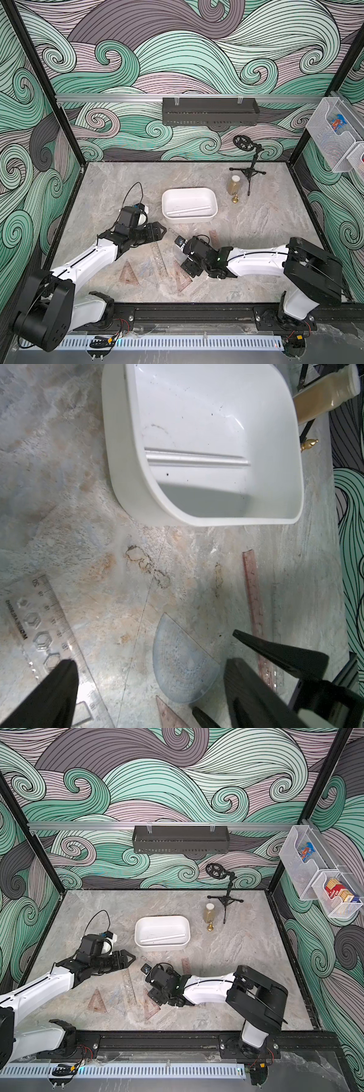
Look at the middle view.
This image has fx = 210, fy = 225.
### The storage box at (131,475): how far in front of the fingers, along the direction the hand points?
7.8 cm.

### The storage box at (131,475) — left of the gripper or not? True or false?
True.

